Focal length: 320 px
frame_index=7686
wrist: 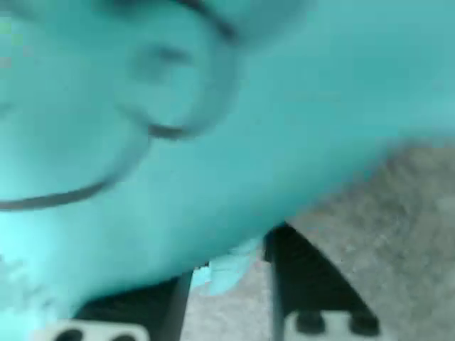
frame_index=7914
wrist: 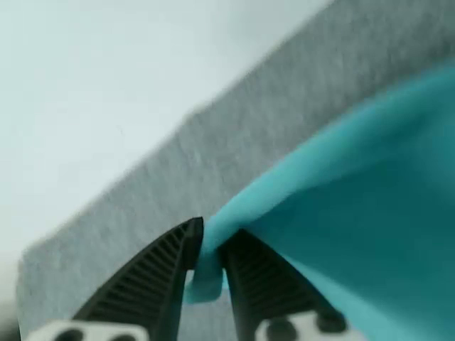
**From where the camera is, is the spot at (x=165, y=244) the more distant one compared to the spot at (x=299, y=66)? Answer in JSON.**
{"result": false}

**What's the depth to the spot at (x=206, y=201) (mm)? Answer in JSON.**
{"result_mm": 336}

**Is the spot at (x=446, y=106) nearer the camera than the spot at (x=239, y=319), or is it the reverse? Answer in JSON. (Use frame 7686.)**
{"result": "spot at (x=446, y=106)"}

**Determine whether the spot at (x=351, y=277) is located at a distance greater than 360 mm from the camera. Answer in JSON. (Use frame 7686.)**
{"result": false}

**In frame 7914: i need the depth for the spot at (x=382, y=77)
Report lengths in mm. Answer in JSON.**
{"result_mm": 270}

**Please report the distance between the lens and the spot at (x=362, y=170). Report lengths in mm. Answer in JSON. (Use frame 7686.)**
{"result_mm": 122}

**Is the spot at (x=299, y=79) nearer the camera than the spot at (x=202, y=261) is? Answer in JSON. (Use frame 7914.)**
{"result": false}

